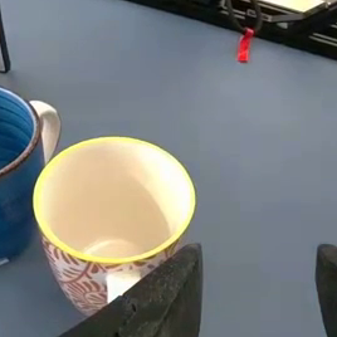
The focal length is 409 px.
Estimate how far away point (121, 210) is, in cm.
26.8
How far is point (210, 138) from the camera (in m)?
0.414
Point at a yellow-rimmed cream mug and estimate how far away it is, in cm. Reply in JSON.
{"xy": [113, 232], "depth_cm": 28.4}
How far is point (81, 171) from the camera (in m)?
0.237
